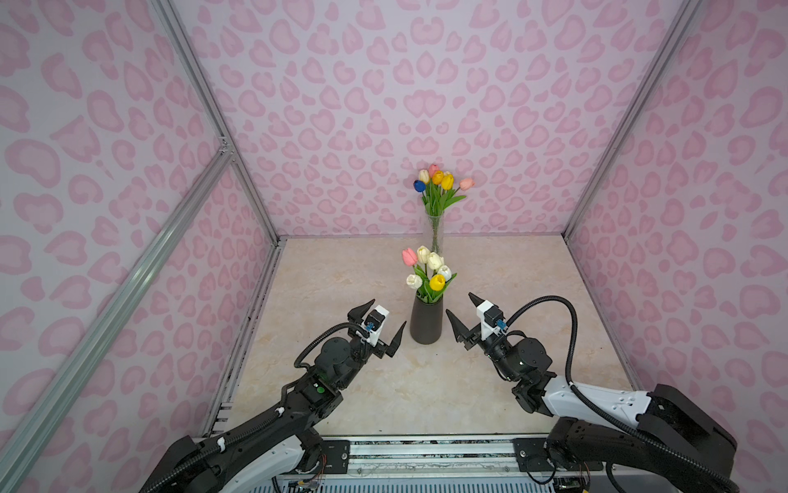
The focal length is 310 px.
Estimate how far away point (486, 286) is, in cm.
108.3
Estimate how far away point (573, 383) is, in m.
0.575
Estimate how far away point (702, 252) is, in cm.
72.2
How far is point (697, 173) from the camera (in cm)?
72.7
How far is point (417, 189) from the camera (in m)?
0.966
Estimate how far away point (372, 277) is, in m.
1.104
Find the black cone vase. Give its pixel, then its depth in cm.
(426, 324), 92.5 cm
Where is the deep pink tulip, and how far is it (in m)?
(410, 257), 0.761 m
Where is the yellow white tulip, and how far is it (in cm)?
(424, 175), 96.4 cm
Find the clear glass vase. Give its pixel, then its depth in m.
(435, 219), 1.038 m
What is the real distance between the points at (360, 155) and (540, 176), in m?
0.624
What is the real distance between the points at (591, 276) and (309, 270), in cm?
104.6
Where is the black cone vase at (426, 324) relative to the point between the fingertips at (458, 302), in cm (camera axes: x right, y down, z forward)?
-6.6, 9.1, 17.8
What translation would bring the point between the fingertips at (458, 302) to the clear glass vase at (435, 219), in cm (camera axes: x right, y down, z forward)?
-2.8, -24.1, 29.1
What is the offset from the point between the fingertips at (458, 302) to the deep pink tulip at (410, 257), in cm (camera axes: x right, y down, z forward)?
-11.7, -10.9, 1.5
